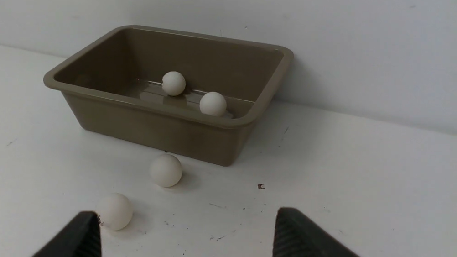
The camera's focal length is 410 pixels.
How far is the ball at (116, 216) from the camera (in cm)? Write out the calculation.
Real span ≈ 3.9 cm
Edge pixels: (109, 194), (121, 229)
Apparent span = √((121 − 109)² + (229 − 194)²) = 37 px
Depth = focal length × real span / apparent span = 410 × 3.9 / 37 = 43.2 cm
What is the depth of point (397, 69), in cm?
58.0
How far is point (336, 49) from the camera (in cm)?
60.1
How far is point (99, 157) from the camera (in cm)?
57.9
